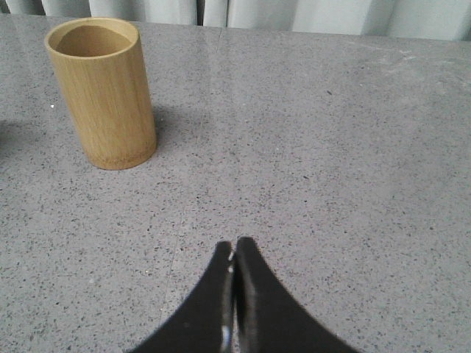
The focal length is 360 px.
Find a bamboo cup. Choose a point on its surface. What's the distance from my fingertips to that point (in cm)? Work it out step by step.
Where the fingertips would meet: at (242, 267), depth ≈ 11.7 cm
Bamboo cup: at (118, 84), depth ≈ 31.3 cm
Ahead = object depth − fingertip depth = 31.3 − 11.7 = 19.6 cm
Right of the fingertips ≈ -10.1 cm
Down from the fingertips ≈ -10.4 cm
Total distance = √(ahead² + right² + down²) = √(19.6² + (-10.1)² + (-10.4)²) = 24.4 cm
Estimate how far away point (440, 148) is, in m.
0.426
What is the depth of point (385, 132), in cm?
44.5
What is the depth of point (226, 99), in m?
0.484
